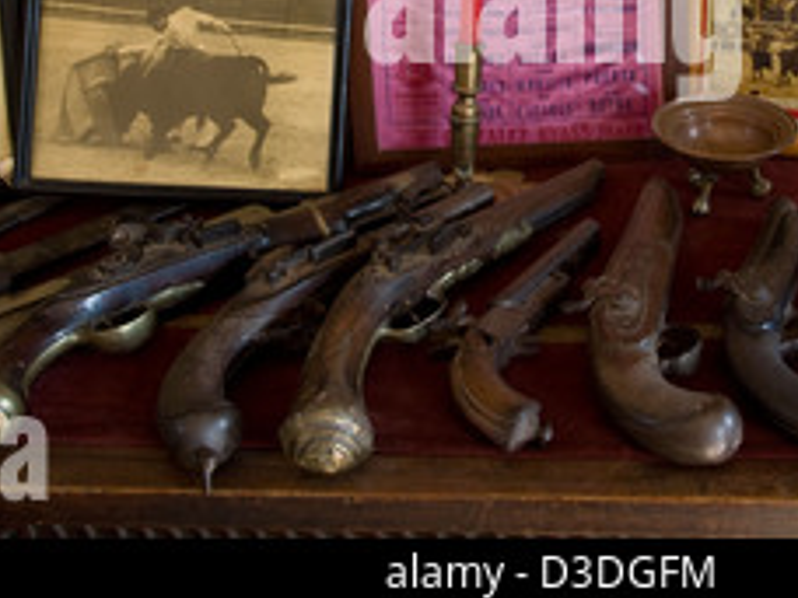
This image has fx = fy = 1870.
Give me the range from the camera to the antique flintlock pistol seen at [134, 299]. -> 1.19 m
Please compute the straight-line distance between the brass candlestick seen at [467, 113] and the antique flintlock pistol seen at [134, 299]. -> 0.28 m
